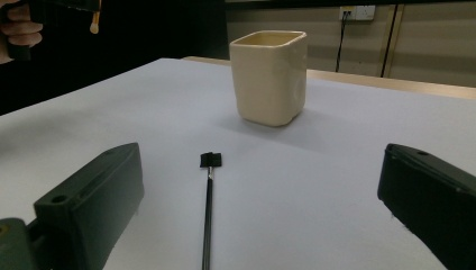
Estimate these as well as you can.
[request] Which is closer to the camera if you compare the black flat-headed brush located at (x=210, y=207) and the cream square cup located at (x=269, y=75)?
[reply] black flat-headed brush
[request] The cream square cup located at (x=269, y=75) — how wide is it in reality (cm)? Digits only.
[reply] 9.8
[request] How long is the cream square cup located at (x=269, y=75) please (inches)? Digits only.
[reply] 5.4
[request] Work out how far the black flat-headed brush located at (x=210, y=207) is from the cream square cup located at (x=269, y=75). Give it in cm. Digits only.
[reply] 16.5
